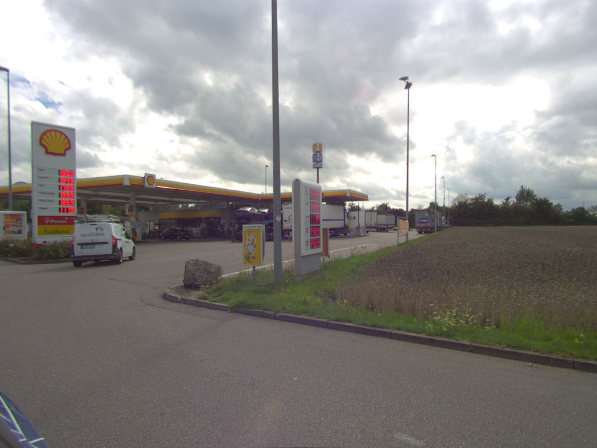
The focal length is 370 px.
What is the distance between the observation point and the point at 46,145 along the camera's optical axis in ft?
66.0

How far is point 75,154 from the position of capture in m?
21.3

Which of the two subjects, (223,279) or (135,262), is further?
(135,262)

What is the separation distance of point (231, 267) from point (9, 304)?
749cm

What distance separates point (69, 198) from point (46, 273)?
8951 mm

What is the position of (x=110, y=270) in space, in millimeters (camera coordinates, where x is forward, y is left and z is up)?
(14181, 7121, -1692)

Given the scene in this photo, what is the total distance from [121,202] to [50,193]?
3238cm

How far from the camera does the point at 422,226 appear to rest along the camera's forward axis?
6195 cm

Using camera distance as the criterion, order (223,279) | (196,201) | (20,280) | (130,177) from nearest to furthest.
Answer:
(223,279) < (20,280) < (130,177) < (196,201)

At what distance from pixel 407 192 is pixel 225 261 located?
1707cm

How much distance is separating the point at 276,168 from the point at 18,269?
13875mm

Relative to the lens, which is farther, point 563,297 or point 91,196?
point 91,196

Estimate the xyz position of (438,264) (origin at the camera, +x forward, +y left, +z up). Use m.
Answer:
(9.61, -3.62, -1.02)

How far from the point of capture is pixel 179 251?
2578cm

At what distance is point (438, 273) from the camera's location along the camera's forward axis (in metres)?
8.61

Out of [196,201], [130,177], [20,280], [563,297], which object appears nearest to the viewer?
[563,297]

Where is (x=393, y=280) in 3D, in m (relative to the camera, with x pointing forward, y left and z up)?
(8.32, -2.14, -1.23)

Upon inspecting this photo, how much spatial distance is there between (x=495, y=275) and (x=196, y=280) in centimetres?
653

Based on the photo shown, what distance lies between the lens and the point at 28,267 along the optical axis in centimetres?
1681

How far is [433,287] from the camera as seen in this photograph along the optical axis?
25.2 ft

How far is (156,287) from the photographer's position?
32.2ft

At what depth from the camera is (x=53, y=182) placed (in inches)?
805

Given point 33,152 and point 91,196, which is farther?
point 91,196
